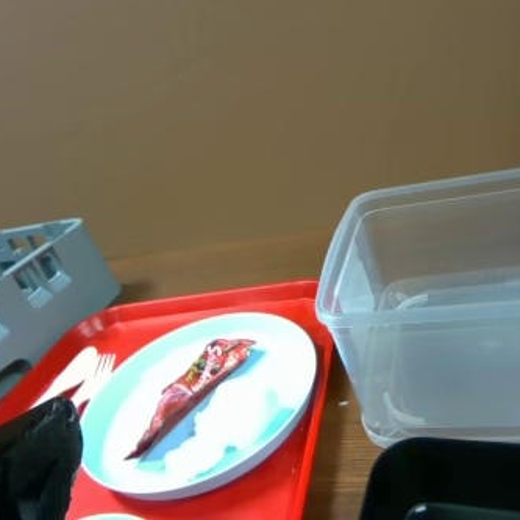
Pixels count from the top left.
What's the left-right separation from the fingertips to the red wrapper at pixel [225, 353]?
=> Left: 8.4 centimetres
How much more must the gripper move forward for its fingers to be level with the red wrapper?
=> Approximately 27.6 centimetres
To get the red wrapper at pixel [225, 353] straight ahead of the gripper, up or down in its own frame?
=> Down
